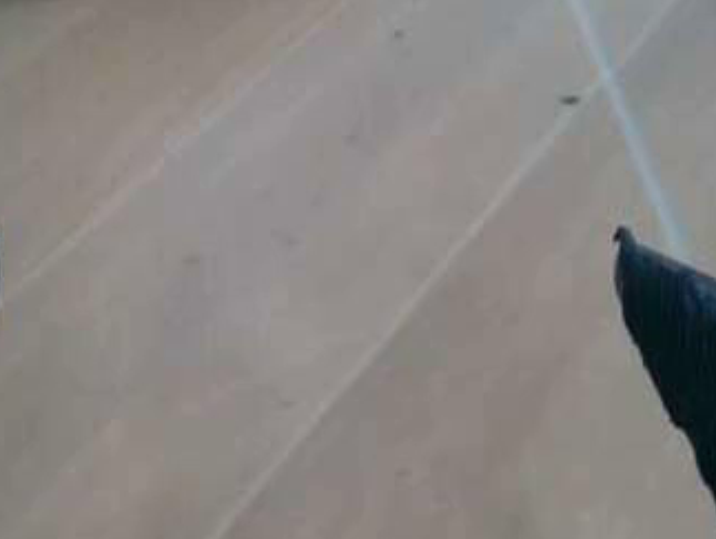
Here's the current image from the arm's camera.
Judging by eye, the spot at pixel column 65, row 41 is 44.4 cm from the camera.
The camera is separated from the spot at pixel column 599, row 333 by 31.1 cm.
Of the spot at pixel column 233, row 63 and the spot at pixel column 309, row 280, the one sitting further away is the spot at pixel column 233, row 63.
Straight-line distance, the spot at pixel column 309, row 280 to the spot at pixel column 233, row 63: 14.1 cm.
